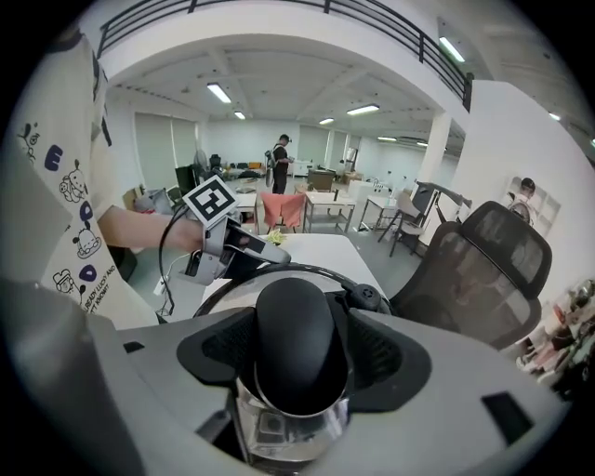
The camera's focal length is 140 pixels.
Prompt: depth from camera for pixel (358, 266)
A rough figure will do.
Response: approx. 53 centimetres

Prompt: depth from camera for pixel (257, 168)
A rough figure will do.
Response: approx. 606 centimetres

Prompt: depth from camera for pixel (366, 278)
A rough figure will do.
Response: approx. 48 centimetres

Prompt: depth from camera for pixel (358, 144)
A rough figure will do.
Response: approx. 589 centimetres

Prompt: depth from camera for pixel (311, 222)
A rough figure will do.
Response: approx. 214 centimetres

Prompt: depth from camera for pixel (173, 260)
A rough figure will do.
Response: approx. 153 centimetres

